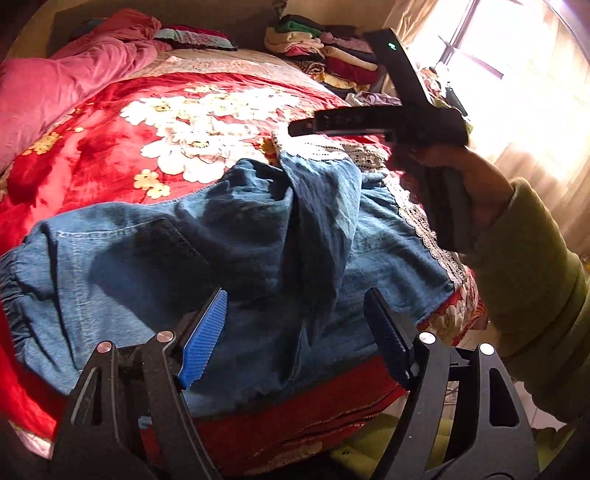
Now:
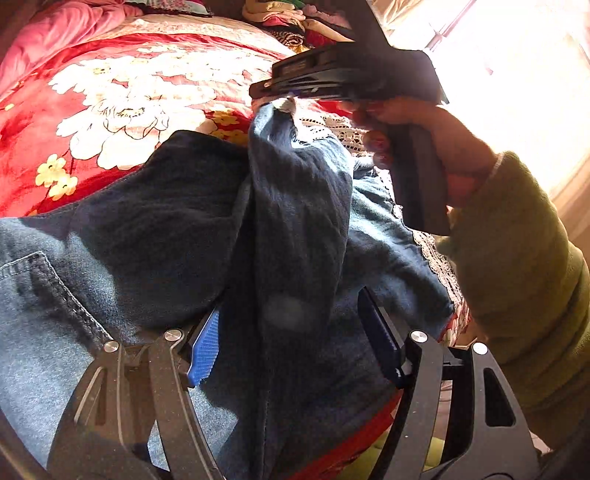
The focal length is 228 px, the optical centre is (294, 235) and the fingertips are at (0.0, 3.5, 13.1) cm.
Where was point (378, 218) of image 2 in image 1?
[384, 216]
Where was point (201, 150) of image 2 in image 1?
[258, 172]
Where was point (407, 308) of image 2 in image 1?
[406, 278]
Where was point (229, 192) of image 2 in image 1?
[279, 198]
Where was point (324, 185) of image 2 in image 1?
[339, 192]
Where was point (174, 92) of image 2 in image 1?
[228, 129]
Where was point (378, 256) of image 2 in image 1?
[381, 238]
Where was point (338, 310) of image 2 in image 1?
[350, 270]
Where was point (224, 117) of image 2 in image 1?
[268, 148]
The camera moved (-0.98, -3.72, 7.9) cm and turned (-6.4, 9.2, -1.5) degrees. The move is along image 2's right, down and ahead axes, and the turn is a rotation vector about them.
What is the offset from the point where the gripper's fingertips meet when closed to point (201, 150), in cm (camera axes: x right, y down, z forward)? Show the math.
In image 1: (258, 172)
Lens distortion: too large to triangulate
Depth ≈ 14.1 cm
Right of the camera ≈ -6.4 cm
Down from the camera ≈ -5.9 cm
From the fingertips = (right, down, depth) − fingertips = (-6.4, -5.9, 14.1) − (0.0, 3.5, 13.1) = (-6.4, -9.4, 1.0) cm
Between the fingers? no
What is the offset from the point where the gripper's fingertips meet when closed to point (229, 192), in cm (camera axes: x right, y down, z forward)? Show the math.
In image 1: (279, 198)
Lens distortion: small
Without the rotation = (279, 198) rotated by (6.4, -9.2, 1.5) degrees = (242, 169)
Parallax in y = 169 − 192 = -23 px
Pixels from centre = 169 − 235 = -66 px
Depth = (focal length × move down − pixels from centre × move ahead) ÷ parallax = (228 × (-3.72) − (-66) × 7.9) ÷ (-23) = (-848.16 − (-521.4)) ÷ (-23) = -326.76 ÷ (-23) = 14.2 cm
Right of the camera ≈ -4.2 cm
Down from the camera ≈ -2.8 cm
From the fingertips = (right, down, depth) − fingertips = (-4.2, -2.8, 14.2) − (0.0, 3.5, 13.1) = (-4.2, -6.3, 1.1) cm
Between the fingers? no
